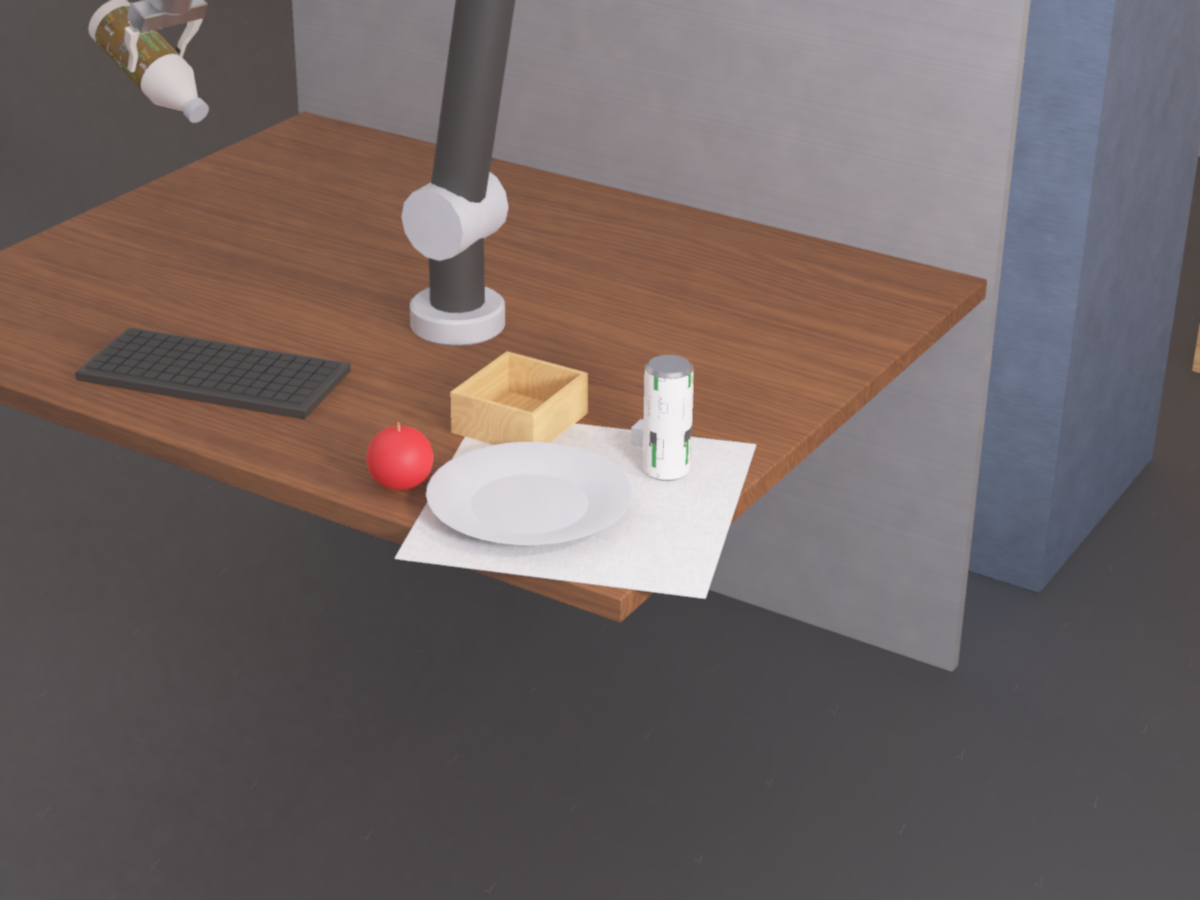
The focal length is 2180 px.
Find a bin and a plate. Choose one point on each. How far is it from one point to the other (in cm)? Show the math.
Bin: pixel (519, 401), depth ≈ 257.1 cm
Plate: pixel (529, 493), depth ≈ 238.0 cm
Offset in the image plane ≈ 10.6 cm
Depth offset = 257.1 − 238.0 = 19.1 cm
Distance = √(offset in the image plane² + depth offset²) = √(10.6² + 19.1²) = 21.8 cm
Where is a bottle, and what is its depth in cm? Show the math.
Pixel: (152, 63)
Opposite edges: (133, 80), (169, 45)
Span in the image = √((169 − 133)² + (80 − 45)²) = 50 px
Actual span ≈ 6.5 cm
Distance from the camera = focal length × actual span / span in the image = 2180 × 6.5 / 50 = 283.4 cm
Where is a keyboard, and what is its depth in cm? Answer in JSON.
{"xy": [215, 372], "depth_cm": 259.9}
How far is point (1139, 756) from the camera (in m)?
3.023
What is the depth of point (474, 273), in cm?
269.2
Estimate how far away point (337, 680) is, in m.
3.161
